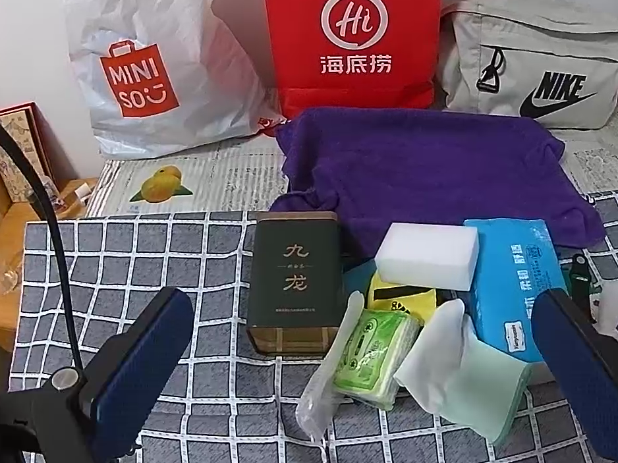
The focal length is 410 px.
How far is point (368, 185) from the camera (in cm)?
47.8
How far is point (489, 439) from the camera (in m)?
0.247
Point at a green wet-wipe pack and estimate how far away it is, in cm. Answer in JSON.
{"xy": [374, 354], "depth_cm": 28.8}
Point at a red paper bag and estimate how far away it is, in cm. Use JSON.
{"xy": [353, 22], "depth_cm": 49.8}
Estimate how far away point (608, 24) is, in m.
0.540
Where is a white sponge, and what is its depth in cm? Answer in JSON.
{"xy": [427, 253], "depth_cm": 32.7}
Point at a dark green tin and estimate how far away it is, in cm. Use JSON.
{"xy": [294, 278], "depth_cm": 32.4}
